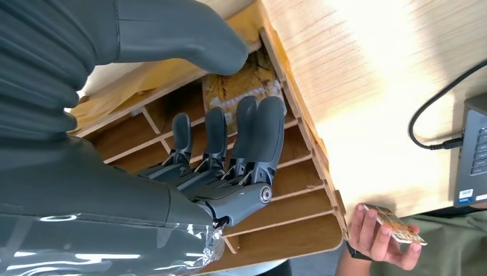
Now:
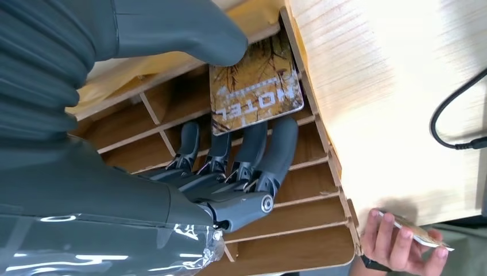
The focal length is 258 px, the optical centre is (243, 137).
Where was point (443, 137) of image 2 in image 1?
[419, 139]
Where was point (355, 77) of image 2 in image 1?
[343, 87]
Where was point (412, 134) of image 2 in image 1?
[393, 136]
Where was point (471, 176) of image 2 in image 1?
[444, 173]
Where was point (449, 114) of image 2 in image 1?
[425, 119]
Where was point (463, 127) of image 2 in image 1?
[436, 130]
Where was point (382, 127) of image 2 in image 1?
[367, 130]
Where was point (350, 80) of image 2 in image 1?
[339, 89]
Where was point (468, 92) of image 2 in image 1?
[441, 100]
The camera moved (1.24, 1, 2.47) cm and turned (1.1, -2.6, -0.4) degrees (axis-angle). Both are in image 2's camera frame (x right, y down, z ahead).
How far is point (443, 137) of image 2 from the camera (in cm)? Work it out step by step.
In image 1: (419, 139)
Lens distortion: small
Without the rotation = (419, 139) rotated by (-1.1, 2.6, 0.4) degrees = (437, 145)
Shift in y = 145 - 137 = 8 px, too small to triangulate
Depth by eye ≈ 28.6 cm
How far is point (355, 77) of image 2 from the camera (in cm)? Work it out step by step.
In image 1: (343, 87)
Lens distortion: small
Without the rotation = (343, 87) rotated by (-1.1, 2.6, 0.4) degrees = (357, 92)
Shift in y = 92 - 77 = 15 px
Pixels from centre = 92 - 137 = -45 px
Depth = (focal length · move down - pixels from centre · move ahead) / shift = (258 · 1 - (-45) · 2.47) / 15 = (258 - (-111.15)) / 15 = 369.15 / 15 = 24.6 cm
